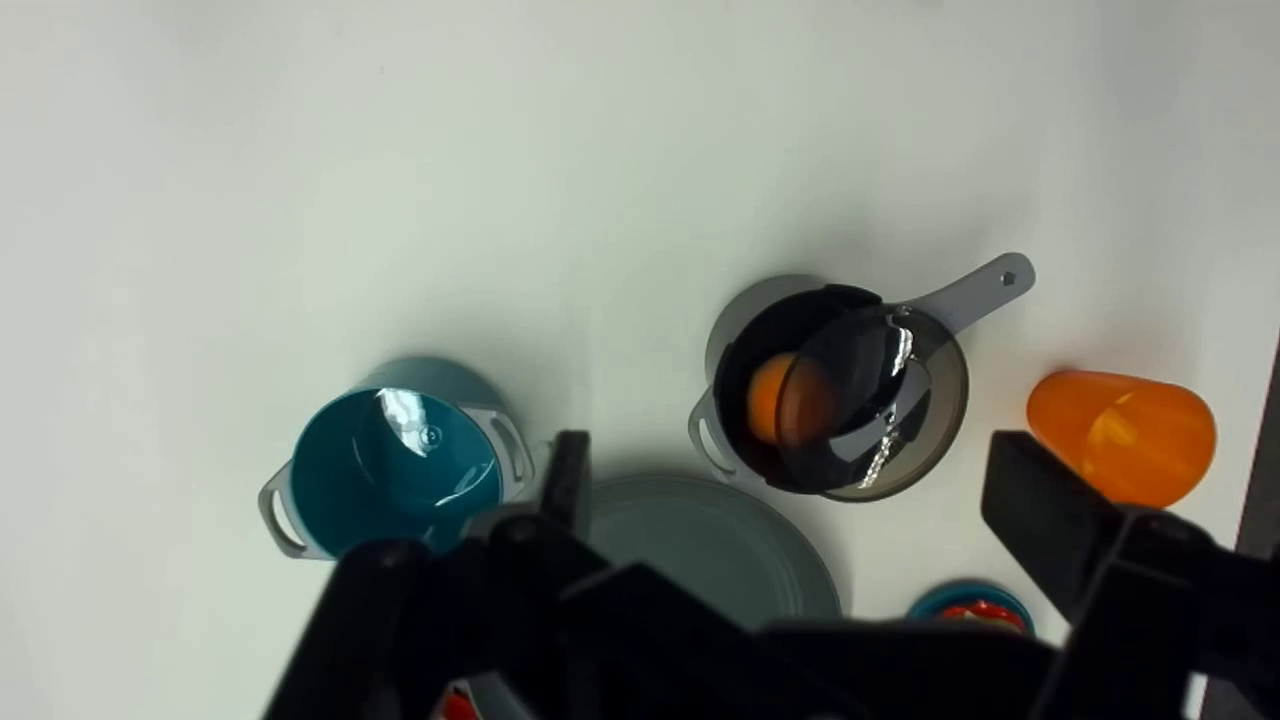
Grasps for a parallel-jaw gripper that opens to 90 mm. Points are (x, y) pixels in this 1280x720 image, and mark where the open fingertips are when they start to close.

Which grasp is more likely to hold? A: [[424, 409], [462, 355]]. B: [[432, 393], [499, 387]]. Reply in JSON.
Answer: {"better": "A", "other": "finger_hits_object"}

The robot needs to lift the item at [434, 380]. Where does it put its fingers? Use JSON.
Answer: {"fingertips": [[453, 438], [496, 352]]}

